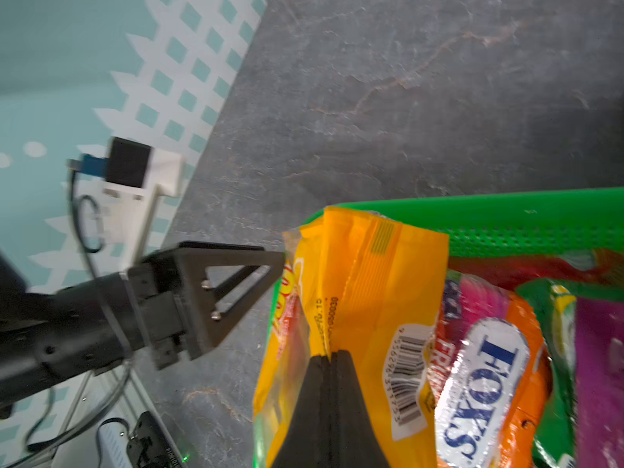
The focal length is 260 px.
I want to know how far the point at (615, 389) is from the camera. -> Around 0.104 m
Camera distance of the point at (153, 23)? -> Around 0.446 m
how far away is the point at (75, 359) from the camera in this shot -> Around 0.183 m
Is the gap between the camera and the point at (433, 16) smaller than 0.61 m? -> Yes
